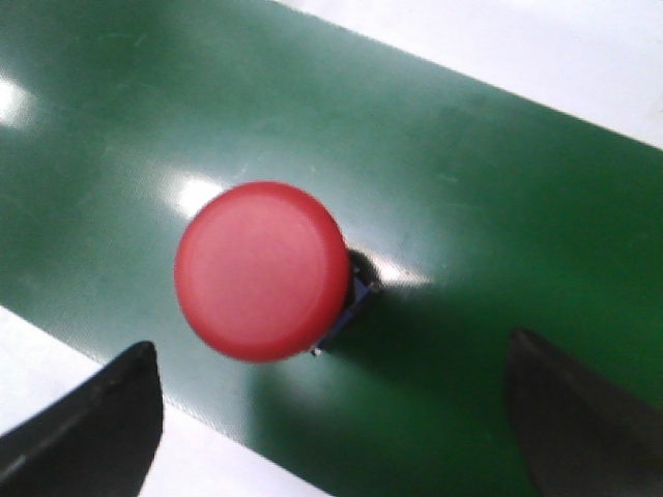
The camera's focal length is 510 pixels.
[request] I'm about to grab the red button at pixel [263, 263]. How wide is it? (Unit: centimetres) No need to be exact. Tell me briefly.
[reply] About 3 cm across.
